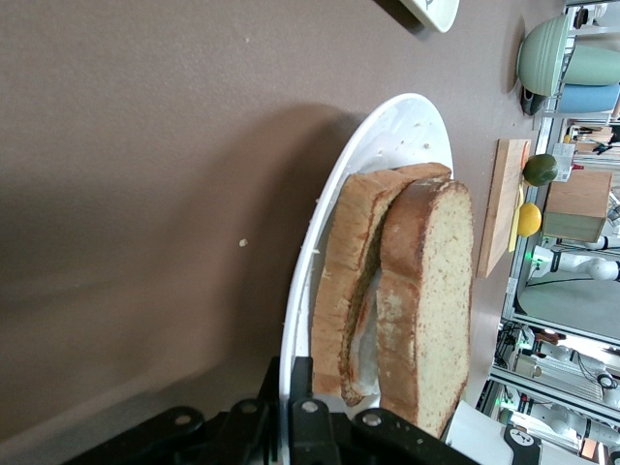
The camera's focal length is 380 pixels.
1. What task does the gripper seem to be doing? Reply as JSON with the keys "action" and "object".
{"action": "gripping or handling a plate", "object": "white plate holding a sandwich"}
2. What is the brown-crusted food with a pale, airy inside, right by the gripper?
Slices of bread
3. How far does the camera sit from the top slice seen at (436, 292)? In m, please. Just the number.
0.162
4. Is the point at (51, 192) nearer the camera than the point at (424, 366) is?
Yes
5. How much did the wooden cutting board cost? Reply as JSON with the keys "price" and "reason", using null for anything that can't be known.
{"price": null, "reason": "The photo doesn't show what the board cost."}
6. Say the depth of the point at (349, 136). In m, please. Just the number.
0.205
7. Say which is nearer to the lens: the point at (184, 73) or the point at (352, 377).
point at (184, 73)
